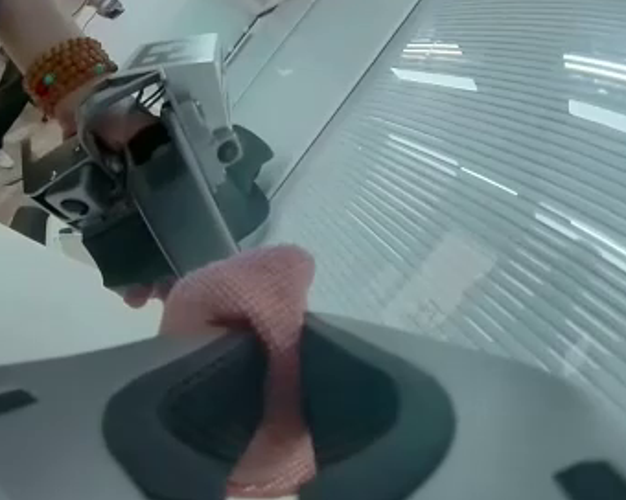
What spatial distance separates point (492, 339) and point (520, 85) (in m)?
0.465

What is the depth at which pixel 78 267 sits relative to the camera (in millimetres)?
427

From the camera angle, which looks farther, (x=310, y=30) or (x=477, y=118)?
(x=310, y=30)

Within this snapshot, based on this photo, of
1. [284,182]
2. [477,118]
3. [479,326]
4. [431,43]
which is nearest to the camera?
[479,326]

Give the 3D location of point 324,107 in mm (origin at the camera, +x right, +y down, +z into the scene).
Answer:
(47, -466, 833)

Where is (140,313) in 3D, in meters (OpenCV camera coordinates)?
(-0.319, 0.135, 0.482)

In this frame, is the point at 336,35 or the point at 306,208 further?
the point at 336,35

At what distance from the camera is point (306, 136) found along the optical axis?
84.7 centimetres

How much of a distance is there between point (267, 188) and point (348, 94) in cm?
40.8

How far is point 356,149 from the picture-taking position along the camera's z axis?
2.274ft

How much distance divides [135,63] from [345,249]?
54.9cm

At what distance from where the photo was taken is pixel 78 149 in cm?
11.6

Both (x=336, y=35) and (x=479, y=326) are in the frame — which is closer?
(x=479, y=326)

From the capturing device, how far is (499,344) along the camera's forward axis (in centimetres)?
37.7

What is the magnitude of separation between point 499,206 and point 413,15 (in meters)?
0.719

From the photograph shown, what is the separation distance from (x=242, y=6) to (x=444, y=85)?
11.092 ft

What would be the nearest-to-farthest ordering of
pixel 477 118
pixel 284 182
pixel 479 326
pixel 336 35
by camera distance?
pixel 479 326 → pixel 477 118 → pixel 284 182 → pixel 336 35

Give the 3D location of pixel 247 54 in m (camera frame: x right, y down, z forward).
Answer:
(-0.551, -1.666, 1.941)

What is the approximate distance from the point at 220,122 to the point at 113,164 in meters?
0.076

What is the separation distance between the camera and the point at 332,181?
28.40 inches

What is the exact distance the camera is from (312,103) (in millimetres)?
896

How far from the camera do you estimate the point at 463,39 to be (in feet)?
1.741

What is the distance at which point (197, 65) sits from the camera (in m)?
0.123
